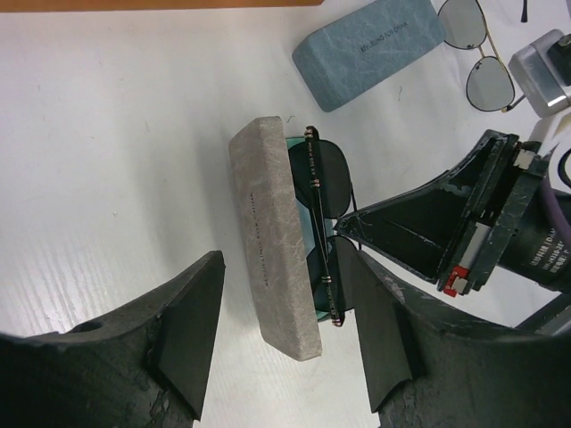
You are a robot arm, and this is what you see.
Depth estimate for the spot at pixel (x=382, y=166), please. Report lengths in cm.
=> I'd say 35.4cm.
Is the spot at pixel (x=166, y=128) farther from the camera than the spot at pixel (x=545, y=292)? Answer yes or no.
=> no
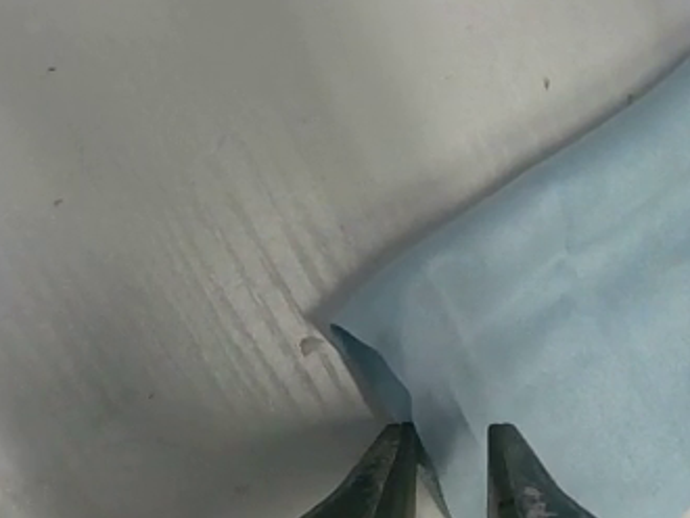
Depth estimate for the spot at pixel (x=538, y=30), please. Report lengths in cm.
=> I'd say 16.1cm.
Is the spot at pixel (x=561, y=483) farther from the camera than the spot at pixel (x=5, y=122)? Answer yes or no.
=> yes
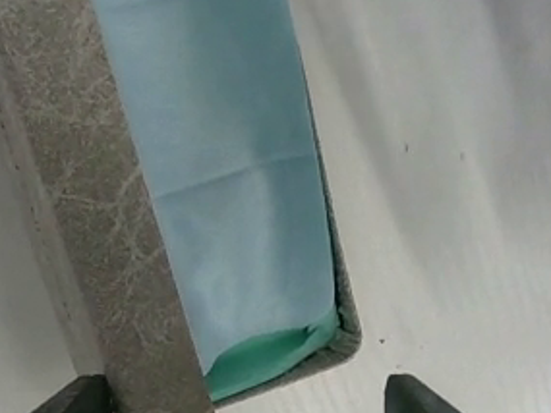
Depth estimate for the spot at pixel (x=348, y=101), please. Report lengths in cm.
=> I'd say 23.1cm.
